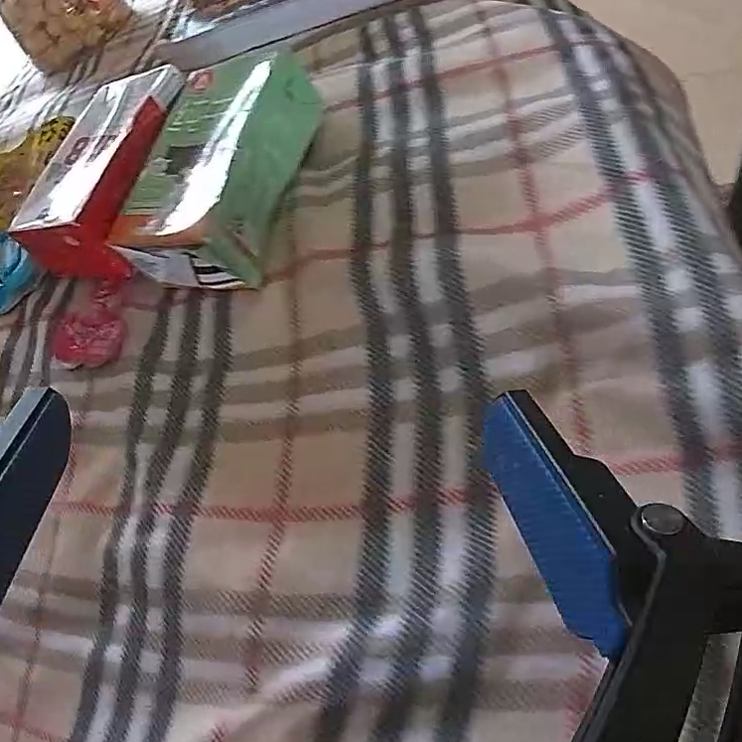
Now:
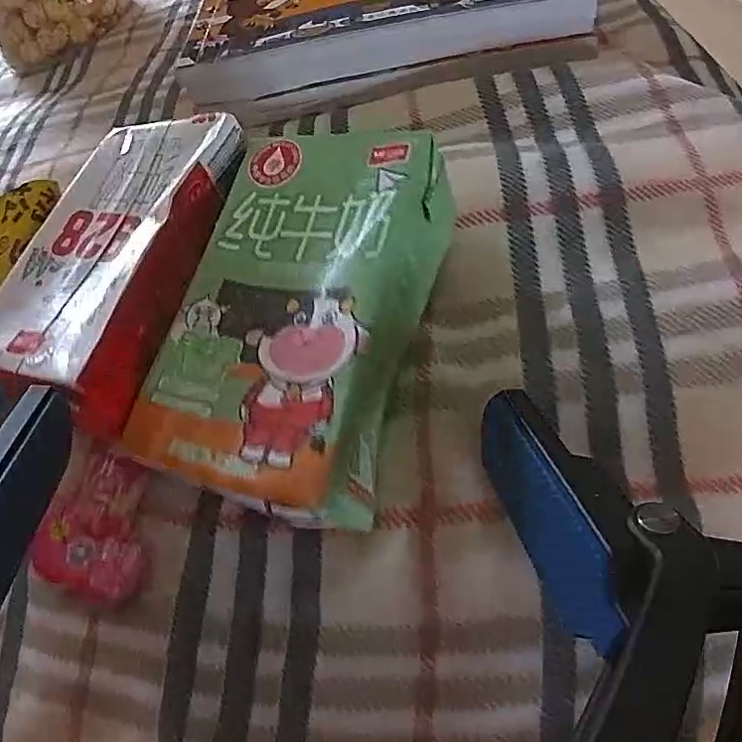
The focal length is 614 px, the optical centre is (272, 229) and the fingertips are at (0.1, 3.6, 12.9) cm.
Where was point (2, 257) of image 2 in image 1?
[38, 164]
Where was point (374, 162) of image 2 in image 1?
[257, 70]
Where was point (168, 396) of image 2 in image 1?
[135, 208]
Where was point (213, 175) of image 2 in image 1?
[160, 101]
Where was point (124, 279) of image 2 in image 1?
[109, 156]
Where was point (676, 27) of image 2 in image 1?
out of view
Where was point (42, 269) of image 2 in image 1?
[58, 174]
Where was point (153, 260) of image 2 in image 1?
[126, 148]
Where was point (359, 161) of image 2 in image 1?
[248, 71]
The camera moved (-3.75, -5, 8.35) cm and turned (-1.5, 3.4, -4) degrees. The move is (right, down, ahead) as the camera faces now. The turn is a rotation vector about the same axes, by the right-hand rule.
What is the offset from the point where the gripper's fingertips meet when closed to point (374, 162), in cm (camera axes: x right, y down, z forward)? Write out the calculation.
Same point in image 1: (257, 70)
Lens distortion: small
With the camera's turn undone = (257, 70) rotated by (1.5, -3.4, 4) degrees = (232, 50)
Disparity in x = 232 − 374 = -142 px
Pixels from centre = 232 − 272 = -40 px
Depth = (focal length × move right − pixels from centre × move ahead) ÷ disparity = (614 × (-3.75) − (-40) × 8.35) ÷ (-142) = (-2302.5 − (-334)) ÷ (-142) = -1968.5 ÷ (-142) = 13.9 cm
Right of the camera = (x − centre x) × depth ÷ focal length = (374 − 272) × 13.9 ÷ 614 = 2.3 cm
Down from the camera = (y − centre y) × depth ÷ focal length = (162 − 229) × 13.9 ÷ 614 = -1.5 cm
Offset = (right, down, depth) − fingertips = (2.3, -1.5, 13.9) − (0.1, 3.6, 12.9) = (2.2, -5.1, 1.0) cm
If I closed now, would that point be between the fingertips? no
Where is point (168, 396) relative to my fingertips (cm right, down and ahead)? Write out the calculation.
Same point in image 1: (135, 208)
Lens distortion: small
With the camera's turn undone = (135, 208) rotated by (1.5, -3.4, 4) degrees = (98, 181)
Disparity in y = 181 − 396 = -215 px
Pixels from centre = 181 − 229 = -48 px
Depth = (focal length × move down − pixels from centre × move ahead) ÷ disparity = (614 × (-5) − (-48) × 8.35) ÷ (-215) = (-3070 − (-400.8)) ÷ (-215) = -2669.2 ÷ (-215) = 12.4 cm
Right of the camera ≈ -2.2 cm
Down from the camera ≈ 3.5 cm
Offset = (right, down, depth) − fingertips = (-2.2, 3.5, 12.4) − (0.1, 3.6, 12.9) = (-2.3, -0.1, -0.5) cm
If I closed now, would that point be between the fingertips? maybe
